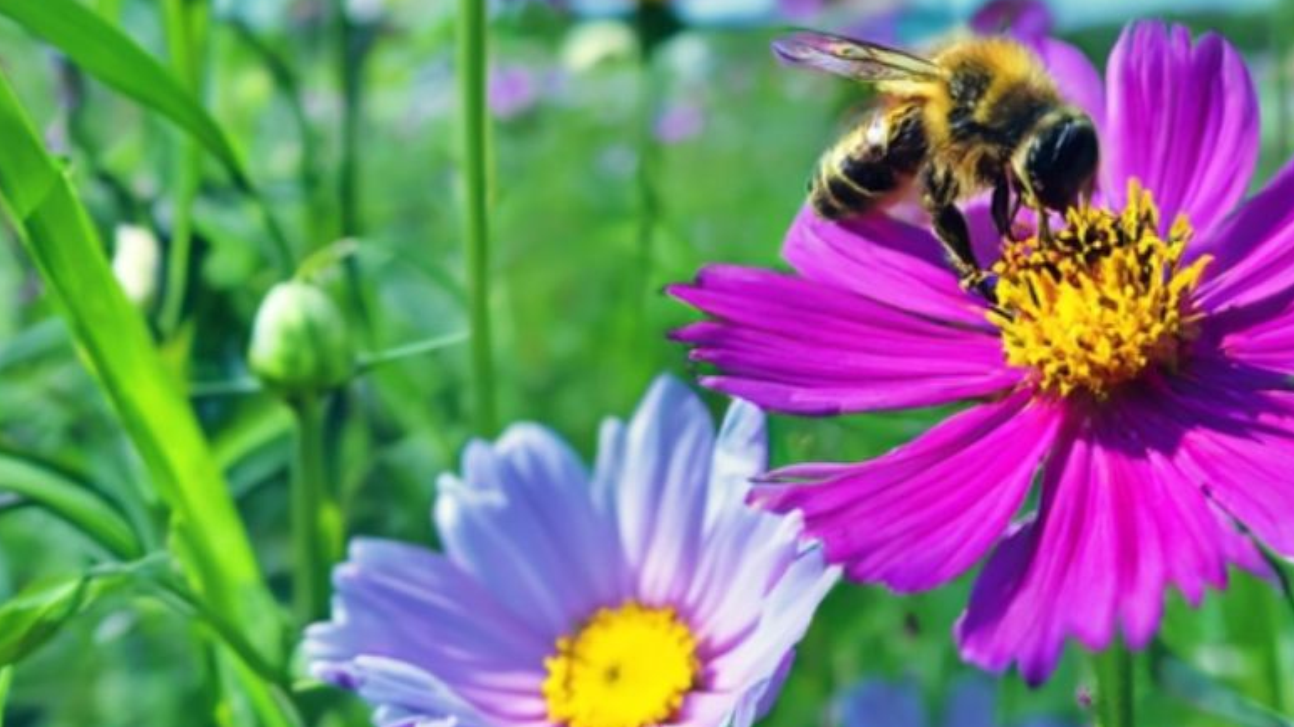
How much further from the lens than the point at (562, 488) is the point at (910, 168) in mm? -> 29 mm
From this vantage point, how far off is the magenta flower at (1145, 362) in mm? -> 135 mm
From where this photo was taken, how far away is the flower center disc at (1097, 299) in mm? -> 135 mm
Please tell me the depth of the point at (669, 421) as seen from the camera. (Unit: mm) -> 140 mm
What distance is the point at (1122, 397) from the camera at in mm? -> 133 mm
